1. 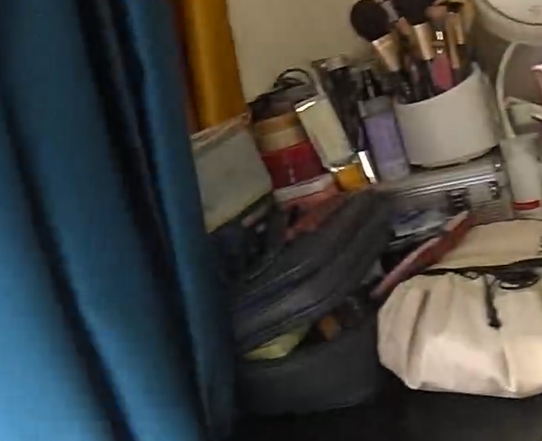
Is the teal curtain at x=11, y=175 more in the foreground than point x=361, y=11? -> Yep
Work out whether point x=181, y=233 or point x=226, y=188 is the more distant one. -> Point x=226, y=188
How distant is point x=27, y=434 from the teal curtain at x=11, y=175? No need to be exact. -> Around 0.21 m
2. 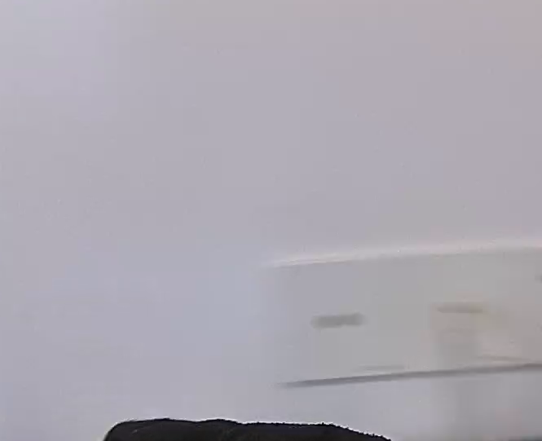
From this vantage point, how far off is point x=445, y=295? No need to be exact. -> Around 0.42 m
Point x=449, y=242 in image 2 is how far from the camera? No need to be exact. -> Around 0.42 m
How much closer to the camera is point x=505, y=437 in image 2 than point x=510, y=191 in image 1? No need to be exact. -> 0.28 m
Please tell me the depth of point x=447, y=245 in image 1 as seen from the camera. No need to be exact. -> Around 0.59 m
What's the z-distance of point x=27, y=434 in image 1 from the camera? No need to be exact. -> Around 0.46 m
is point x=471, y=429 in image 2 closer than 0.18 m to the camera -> Nope
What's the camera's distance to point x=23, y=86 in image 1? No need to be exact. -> Around 0.41 m
